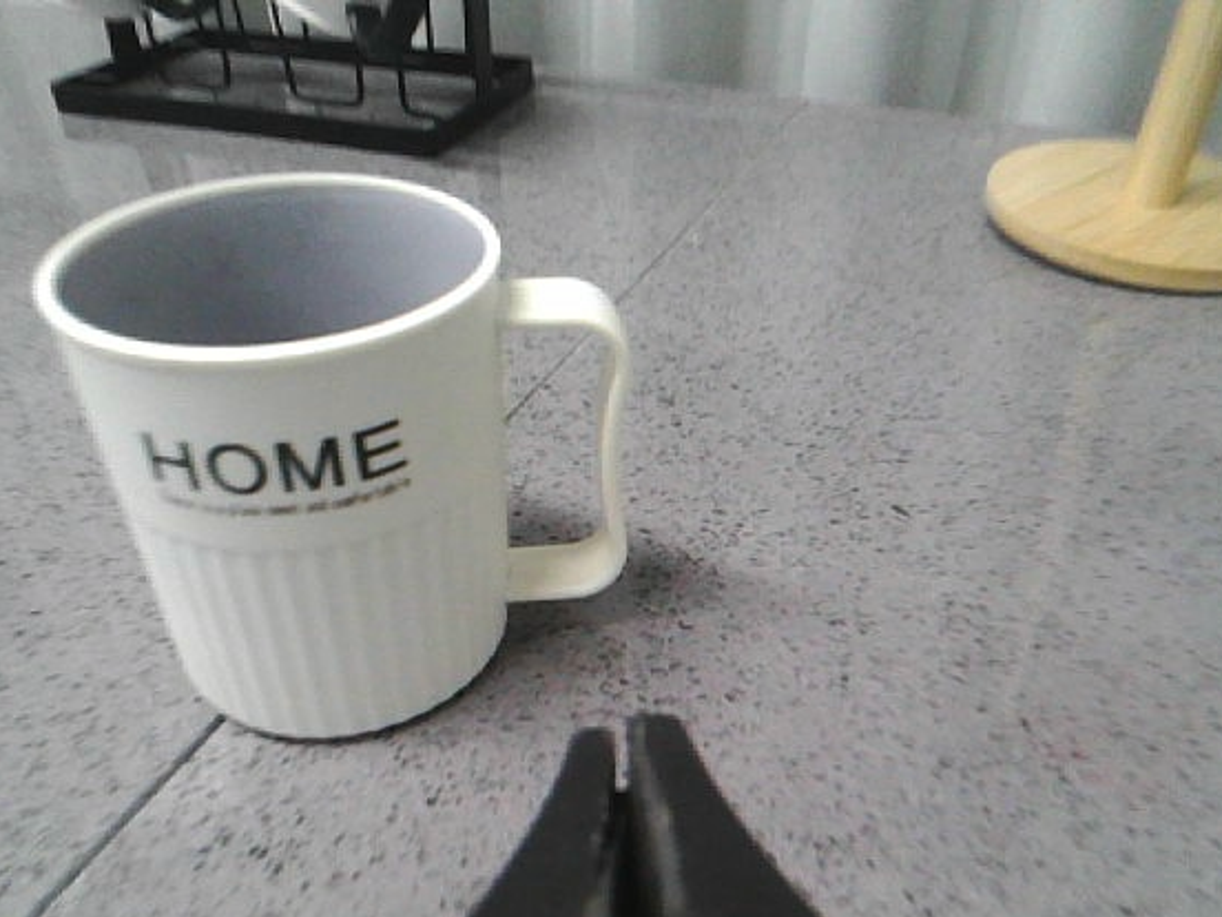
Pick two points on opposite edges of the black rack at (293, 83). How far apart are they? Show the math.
Physical size ≈ 24.2 cm
Edges: (67, 77), (532, 77)
Apparent size = 532 − 67 = 465 px
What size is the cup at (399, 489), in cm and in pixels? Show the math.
Physical size ≈ 11.2 cm
Edges: (273, 177), (474, 673)
Apparent size = √((474 − 273)² + (673 − 177)²) = 535 px
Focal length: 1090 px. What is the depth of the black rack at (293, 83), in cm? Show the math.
Distance from the camera = focal length × physical size ÷ apparent size = 1090 × 24.2 ÷ 465 = 56.7 cm
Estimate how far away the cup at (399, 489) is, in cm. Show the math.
Distance from the camera = focal length × physical size ÷ apparent size = 1090 × 11.2 ÷ 535 = 22.8 cm
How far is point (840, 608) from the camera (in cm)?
27.0
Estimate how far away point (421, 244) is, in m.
0.224
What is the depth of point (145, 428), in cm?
18.3
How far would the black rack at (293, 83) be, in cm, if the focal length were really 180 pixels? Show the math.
Distance from the camera = focal length × physical size ÷ apparent size = 180 × 24.2 ÷ 465 = 9.4 cm
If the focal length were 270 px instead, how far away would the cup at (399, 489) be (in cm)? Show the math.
Distance from the camera = focal length × physical size ÷ apparent size = 270 × 11.2 ÷ 535 = 5.7 cm
